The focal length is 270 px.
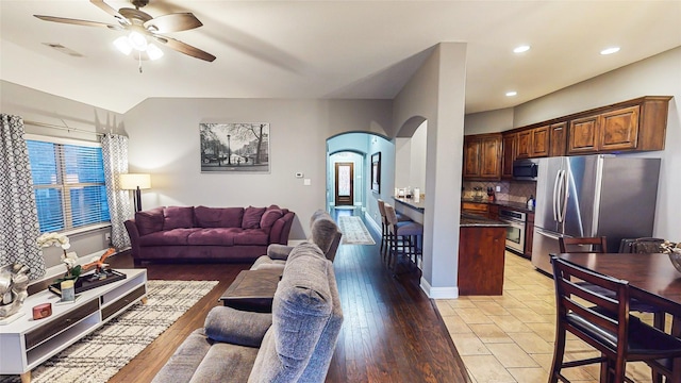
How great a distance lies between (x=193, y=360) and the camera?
57.1 inches

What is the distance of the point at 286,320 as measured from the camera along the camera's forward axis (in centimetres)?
95

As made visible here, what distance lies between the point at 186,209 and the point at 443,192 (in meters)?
4.32

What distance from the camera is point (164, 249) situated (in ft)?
13.9

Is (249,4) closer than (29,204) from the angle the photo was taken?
Yes

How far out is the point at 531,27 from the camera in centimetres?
266

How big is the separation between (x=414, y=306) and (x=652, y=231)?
2.93 metres

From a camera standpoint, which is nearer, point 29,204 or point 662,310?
point 662,310

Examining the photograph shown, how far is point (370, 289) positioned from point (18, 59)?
508 centimetres

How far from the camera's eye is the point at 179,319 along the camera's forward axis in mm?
2721

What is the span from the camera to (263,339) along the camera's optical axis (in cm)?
140

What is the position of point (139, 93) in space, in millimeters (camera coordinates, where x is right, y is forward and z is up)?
(-3582, 4844, 1758)

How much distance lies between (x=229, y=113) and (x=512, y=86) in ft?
16.5

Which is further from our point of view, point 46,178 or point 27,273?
point 46,178

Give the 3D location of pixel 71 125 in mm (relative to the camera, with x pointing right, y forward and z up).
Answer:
(-4160, 4199, 1030)

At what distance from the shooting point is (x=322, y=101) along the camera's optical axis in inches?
208

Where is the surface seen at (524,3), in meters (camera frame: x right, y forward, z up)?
(1.56, 2.30, 1.59)

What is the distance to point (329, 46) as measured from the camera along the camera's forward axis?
10.1ft

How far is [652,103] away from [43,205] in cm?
784

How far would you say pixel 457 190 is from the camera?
3.10 m

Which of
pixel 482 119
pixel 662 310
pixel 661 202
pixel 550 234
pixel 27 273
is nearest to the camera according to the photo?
pixel 662 310

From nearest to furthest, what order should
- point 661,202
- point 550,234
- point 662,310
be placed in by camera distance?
point 662,310
point 661,202
point 550,234

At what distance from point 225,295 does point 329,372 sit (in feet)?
3.17
